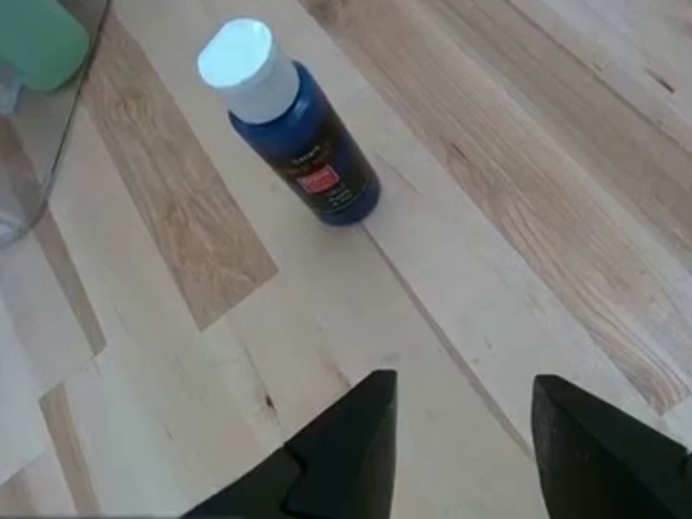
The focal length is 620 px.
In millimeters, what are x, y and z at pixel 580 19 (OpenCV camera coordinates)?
(108, -110, 279)

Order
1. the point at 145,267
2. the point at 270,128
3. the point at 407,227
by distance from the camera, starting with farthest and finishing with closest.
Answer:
the point at 145,267 → the point at 407,227 → the point at 270,128

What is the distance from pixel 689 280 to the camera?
0.219 metres

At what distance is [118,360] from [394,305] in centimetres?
13.7

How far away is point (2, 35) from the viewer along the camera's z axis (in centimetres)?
36.1

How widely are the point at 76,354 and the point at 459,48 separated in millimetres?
237

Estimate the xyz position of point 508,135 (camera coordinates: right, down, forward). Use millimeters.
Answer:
(72, -54, 270)

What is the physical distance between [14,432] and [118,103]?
185mm

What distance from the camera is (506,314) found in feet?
0.788

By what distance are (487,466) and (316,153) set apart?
132mm

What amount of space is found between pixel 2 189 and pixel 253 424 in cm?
22.3

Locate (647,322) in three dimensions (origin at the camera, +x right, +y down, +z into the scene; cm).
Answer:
(11.2, 2.3, 21.9)

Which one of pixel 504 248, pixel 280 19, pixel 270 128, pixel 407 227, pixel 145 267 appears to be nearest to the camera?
pixel 270 128

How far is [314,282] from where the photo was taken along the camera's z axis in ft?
0.915

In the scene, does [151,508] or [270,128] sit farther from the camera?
[151,508]

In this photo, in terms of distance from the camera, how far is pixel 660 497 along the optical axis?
59mm

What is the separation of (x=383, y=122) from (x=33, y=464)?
228 millimetres

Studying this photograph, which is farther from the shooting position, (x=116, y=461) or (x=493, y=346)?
(x=116, y=461)

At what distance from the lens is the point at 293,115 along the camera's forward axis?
218 mm

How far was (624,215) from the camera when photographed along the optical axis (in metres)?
0.237

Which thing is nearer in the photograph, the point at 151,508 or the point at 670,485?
the point at 670,485

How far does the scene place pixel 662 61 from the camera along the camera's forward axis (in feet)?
0.840

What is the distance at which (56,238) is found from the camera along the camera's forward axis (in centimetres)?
34.9
